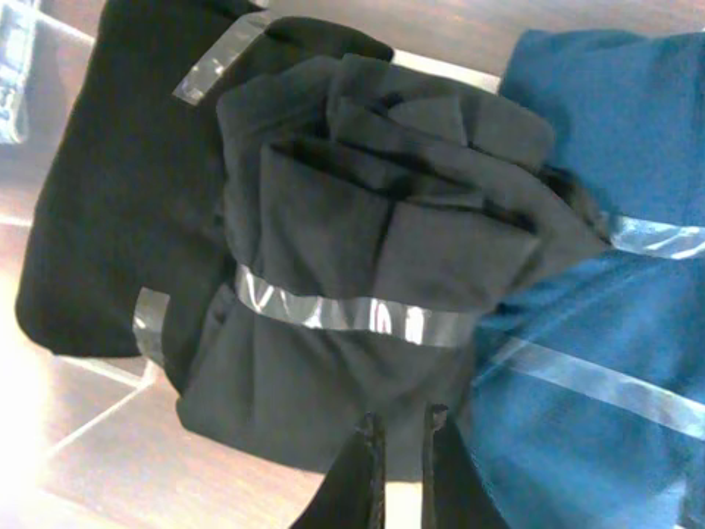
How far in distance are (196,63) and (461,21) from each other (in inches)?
5.15

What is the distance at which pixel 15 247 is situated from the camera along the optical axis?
0.945 ft

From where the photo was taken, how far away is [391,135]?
0.576 ft

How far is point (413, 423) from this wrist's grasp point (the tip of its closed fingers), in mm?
82

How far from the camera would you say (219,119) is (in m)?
0.190

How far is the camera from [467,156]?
0.552ft

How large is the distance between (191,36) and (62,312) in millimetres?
132

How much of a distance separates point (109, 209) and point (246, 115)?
70 millimetres

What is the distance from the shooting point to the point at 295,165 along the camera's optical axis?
16.8 centimetres

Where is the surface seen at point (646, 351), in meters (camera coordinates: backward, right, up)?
(-0.168, 0.109, -0.032)

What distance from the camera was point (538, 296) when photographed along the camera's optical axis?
0.182m

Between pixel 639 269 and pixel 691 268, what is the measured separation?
0.017 meters

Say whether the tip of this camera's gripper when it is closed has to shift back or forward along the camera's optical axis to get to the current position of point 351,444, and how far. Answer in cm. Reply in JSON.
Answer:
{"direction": "back", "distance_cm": 1.7}

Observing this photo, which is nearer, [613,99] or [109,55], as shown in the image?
[613,99]

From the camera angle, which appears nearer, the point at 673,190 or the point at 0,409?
the point at 673,190

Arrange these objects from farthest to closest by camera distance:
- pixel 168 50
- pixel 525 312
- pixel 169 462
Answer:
1. pixel 169 462
2. pixel 168 50
3. pixel 525 312

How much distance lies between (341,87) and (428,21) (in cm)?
8.7

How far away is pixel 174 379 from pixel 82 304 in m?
0.050

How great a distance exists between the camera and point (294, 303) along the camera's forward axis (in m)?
0.176

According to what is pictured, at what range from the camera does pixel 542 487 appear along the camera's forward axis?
0.593ft

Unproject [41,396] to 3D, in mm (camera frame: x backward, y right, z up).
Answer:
(-286, -179, -76)

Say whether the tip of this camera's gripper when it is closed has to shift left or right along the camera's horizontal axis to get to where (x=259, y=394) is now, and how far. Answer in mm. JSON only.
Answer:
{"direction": "left", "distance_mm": 41}

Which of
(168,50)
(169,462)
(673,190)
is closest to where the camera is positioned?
(673,190)

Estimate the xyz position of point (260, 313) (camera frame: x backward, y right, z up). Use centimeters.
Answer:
(-17.9, -3.3, -1.8)

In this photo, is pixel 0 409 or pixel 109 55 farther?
pixel 0 409

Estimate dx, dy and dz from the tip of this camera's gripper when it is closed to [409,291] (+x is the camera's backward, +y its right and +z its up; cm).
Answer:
(-7.3, 1.4, 2.5)

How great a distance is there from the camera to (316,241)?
0.169 metres
